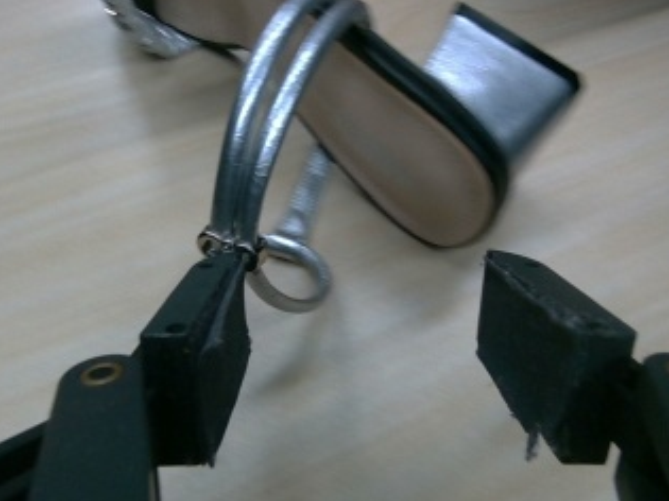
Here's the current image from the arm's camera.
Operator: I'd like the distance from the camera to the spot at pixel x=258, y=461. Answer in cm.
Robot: 12.4 cm
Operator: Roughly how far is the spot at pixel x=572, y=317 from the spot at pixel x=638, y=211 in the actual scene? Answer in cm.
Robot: 14.1 cm
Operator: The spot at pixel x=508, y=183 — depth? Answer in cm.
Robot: 13.6 cm
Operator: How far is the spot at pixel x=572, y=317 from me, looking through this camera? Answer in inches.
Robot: 2.7 in
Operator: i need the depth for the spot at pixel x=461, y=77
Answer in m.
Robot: 0.136 m
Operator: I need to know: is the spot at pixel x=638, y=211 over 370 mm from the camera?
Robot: no
